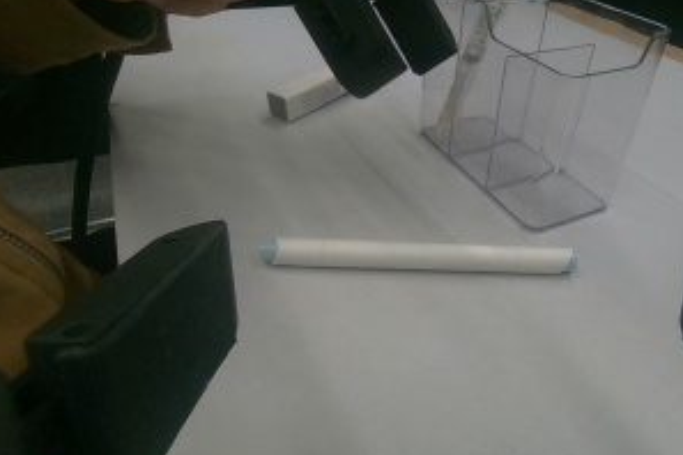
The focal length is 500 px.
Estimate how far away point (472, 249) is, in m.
0.235
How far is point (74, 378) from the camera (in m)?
0.054
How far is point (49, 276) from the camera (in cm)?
20.6
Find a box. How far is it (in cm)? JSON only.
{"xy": [539, 95], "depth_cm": 22.5}
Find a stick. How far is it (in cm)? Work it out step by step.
Location: (419, 253)
Edge pixels: (263, 251), (575, 262)
Size in the image = sqrt((575 - 263)^2 + (262 - 251)^2) = 312 px
Actual size ≈ 14.5 cm
Distance = focal length * actual size / size in the image = 500 * 14.5 / 312 = 23.2 cm
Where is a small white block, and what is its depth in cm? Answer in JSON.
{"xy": [307, 95], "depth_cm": 35.4}
